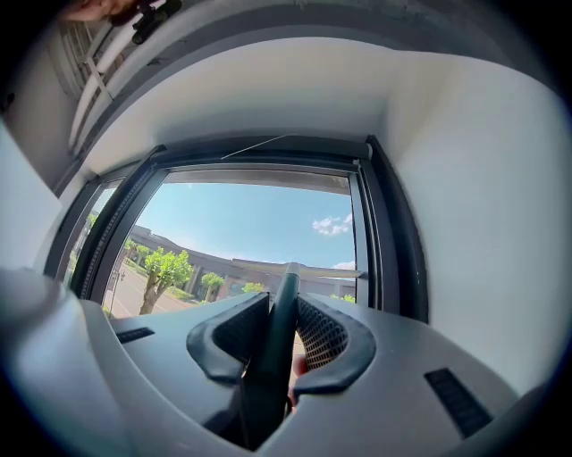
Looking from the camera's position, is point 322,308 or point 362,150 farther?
point 362,150

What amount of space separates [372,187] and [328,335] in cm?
30.2

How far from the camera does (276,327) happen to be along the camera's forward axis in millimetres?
83

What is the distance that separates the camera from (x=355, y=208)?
314 millimetres

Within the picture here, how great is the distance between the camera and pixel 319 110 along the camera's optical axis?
0.32 meters

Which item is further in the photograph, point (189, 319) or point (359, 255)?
point (359, 255)

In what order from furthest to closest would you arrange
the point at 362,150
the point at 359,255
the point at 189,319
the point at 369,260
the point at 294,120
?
the point at 294,120
the point at 362,150
the point at 359,255
the point at 369,260
the point at 189,319

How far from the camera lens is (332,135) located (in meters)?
0.38

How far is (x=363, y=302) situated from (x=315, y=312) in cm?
18.7

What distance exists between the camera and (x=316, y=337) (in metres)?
0.07

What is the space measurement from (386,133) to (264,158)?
0.34 meters

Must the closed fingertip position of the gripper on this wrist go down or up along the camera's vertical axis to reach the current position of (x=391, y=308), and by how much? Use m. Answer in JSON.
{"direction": "down", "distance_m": 0.067}

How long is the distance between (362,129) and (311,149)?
19.7 centimetres

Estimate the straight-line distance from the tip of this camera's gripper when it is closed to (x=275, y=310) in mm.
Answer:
17

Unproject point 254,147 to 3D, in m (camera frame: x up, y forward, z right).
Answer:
(0.221, 0.345, -0.081)

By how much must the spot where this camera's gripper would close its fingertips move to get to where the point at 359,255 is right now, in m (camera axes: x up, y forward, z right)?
(-0.009, 0.149, 0.166)

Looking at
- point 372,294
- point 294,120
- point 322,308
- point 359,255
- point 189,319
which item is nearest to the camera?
point 189,319

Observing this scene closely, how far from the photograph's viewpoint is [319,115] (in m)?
0.33

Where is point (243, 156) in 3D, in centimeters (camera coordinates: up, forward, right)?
(19.8, 35.3, -11.3)

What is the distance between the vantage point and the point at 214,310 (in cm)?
6.6

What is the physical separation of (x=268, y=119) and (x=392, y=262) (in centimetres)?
49.9

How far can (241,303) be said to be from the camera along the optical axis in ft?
0.26

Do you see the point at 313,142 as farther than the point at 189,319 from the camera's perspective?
Yes

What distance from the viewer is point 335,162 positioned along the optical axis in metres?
0.32

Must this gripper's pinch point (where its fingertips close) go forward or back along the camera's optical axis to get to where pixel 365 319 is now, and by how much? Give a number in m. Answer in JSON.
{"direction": "back", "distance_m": 0.047}

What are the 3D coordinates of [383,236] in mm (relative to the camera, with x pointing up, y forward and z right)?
(-18, 206, 178)
